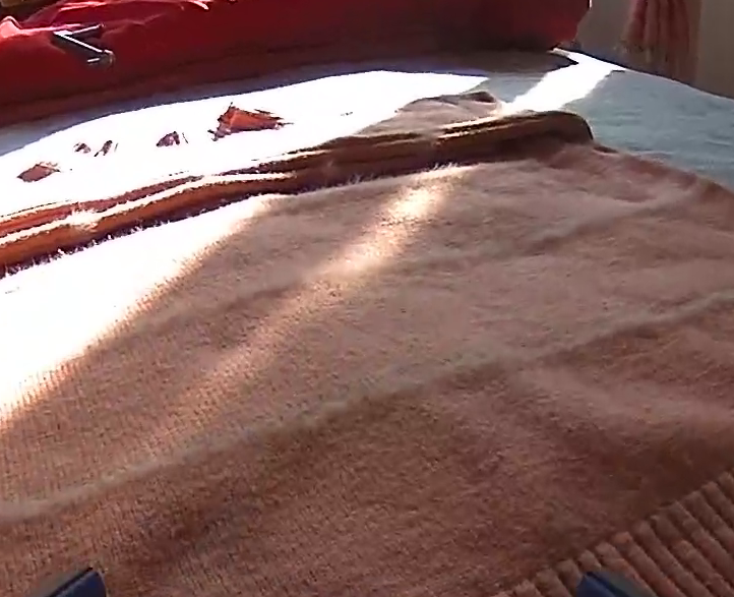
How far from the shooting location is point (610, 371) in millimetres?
251

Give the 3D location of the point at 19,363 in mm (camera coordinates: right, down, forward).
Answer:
(-130, 22, 264)

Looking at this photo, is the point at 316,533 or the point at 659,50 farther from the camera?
the point at 659,50

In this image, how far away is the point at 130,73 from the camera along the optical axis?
844 millimetres

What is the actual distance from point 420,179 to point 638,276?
14.9 cm

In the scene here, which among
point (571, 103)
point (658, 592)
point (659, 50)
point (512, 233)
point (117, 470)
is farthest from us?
point (659, 50)

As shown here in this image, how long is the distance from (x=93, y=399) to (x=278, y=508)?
0.087 meters

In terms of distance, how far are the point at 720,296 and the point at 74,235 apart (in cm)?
31.1

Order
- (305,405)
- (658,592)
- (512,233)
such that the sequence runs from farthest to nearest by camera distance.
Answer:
(512,233) → (305,405) → (658,592)

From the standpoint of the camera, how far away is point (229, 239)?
35.6 centimetres

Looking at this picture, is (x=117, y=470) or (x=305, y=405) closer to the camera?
(x=117, y=470)

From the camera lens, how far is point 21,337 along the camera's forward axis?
0.924 feet

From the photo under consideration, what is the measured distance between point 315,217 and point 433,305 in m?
0.109

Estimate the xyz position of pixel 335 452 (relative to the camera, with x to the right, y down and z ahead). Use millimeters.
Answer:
(-9, 43, 210)

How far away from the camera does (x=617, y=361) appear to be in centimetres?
25.6

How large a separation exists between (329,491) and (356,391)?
0.045 m

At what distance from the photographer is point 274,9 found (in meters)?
0.907

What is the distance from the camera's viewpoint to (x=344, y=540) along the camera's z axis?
0.590ft

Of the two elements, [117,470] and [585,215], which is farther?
[585,215]

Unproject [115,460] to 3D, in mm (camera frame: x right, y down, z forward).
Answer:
(-72, 45, 205)

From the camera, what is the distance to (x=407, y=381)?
23.8 cm

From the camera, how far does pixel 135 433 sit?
0.219 metres

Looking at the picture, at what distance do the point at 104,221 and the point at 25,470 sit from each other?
0.201 meters
